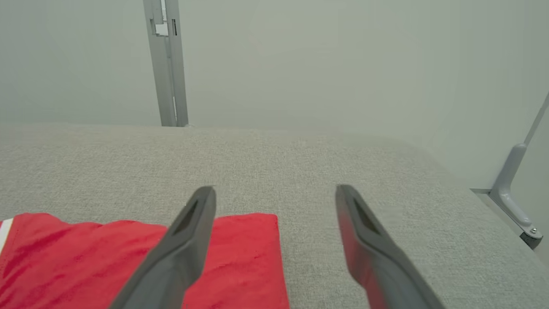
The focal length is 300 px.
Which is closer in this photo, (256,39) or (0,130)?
(0,130)

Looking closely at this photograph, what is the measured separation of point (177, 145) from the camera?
0.423 metres

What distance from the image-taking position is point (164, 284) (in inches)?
2.72

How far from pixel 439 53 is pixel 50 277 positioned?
85.6cm

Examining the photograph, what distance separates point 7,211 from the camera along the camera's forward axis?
27.5 cm

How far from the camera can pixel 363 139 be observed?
509 millimetres

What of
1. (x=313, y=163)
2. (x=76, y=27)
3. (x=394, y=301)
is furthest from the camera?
(x=76, y=27)

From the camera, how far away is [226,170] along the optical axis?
14.62 inches

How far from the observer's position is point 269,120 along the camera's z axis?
2.707 feet

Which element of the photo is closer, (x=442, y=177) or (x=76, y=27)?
(x=442, y=177)

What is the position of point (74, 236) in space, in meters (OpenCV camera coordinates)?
(-0.155, 0.064, 0.224)

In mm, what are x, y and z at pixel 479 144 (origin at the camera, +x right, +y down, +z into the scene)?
(580, -27, 870)

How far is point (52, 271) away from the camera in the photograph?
19.5cm

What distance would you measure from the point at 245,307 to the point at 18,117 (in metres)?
0.928

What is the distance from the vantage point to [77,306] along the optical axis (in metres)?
0.176

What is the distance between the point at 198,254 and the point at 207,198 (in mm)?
21

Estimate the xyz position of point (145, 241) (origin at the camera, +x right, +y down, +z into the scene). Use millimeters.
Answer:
(-94, 64, 214)

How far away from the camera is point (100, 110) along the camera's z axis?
2.588ft

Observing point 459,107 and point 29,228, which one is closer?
point 29,228

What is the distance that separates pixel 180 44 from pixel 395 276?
2.523ft

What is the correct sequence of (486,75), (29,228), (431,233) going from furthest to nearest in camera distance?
(486,75), (431,233), (29,228)

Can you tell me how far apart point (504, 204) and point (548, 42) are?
457mm

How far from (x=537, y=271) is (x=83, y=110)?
3.066 feet
